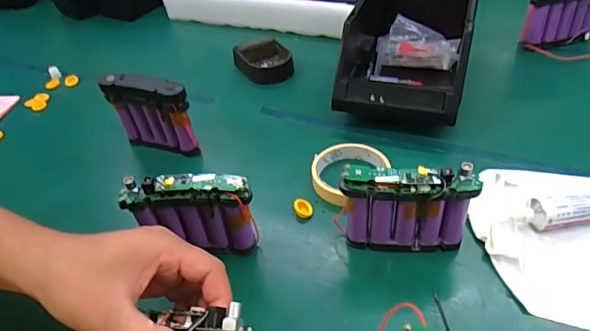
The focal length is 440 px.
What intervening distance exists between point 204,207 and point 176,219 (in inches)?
1.29

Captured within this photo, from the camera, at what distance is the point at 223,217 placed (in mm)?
407

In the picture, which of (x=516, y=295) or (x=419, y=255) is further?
(x=419, y=255)

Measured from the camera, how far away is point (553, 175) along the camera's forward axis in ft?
1.543

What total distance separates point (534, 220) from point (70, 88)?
2.333ft

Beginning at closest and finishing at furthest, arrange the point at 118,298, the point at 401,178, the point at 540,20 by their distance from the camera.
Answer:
1. the point at 118,298
2. the point at 401,178
3. the point at 540,20

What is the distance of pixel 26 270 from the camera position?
0.282 m

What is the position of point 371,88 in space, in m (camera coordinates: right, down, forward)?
(0.094, -0.096, 0.545)

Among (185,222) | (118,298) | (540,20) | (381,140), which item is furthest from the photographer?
(540,20)

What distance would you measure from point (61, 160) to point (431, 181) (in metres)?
0.559

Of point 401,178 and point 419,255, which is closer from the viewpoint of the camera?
point 401,178

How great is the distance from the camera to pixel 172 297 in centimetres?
34.7

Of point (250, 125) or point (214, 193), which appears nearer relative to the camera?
point (214, 193)

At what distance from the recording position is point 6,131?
66.0 cm

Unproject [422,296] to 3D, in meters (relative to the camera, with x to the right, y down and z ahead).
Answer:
(0.113, 0.117, 0.392)

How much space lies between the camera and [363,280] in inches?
16.00

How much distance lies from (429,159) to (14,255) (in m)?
0.413

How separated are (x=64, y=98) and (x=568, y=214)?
2.391 ft

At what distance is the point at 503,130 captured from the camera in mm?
557

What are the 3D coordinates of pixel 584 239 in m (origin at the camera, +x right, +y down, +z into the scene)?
(0.275, 0.070, 0.417)

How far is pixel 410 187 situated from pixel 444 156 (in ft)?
0.536

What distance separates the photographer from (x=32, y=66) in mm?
1185

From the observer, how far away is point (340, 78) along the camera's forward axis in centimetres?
55.4
